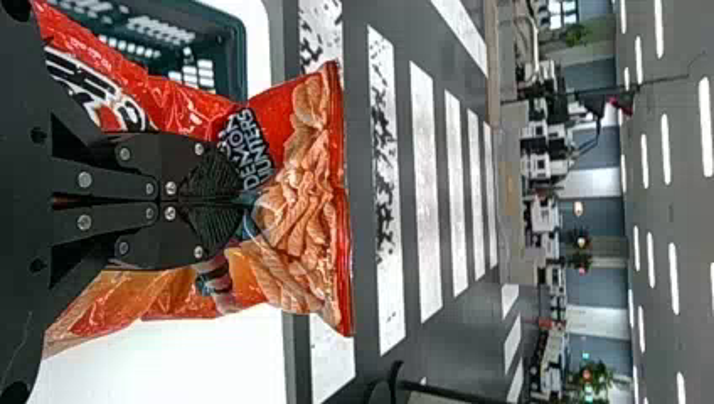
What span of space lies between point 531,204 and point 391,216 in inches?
264.94

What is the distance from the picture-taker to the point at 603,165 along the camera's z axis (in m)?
12.839

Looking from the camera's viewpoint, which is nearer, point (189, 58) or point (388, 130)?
point (189, 58)

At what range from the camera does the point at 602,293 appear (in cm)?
1293.4

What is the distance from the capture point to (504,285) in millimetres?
6370

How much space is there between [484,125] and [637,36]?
6.428 meters

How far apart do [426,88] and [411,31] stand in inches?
20.97

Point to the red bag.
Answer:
[295,202]

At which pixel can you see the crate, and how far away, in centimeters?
[226, 41], 35.9 centimeters

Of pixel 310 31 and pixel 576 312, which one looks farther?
pixel 576 312

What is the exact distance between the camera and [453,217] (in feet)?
13.134

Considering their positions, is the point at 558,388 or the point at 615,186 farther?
the point at 615,186

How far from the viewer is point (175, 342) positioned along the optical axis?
448 millimetres

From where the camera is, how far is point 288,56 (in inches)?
70.67

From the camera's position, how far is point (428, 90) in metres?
3.485

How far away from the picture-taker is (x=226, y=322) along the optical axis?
20.18 inches

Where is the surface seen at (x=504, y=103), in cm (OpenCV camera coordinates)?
(245.2, -161.7, 606.8)

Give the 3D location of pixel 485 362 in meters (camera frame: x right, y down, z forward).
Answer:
(1.763, 2.234, 4.981)

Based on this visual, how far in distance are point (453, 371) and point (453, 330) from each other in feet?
1.338
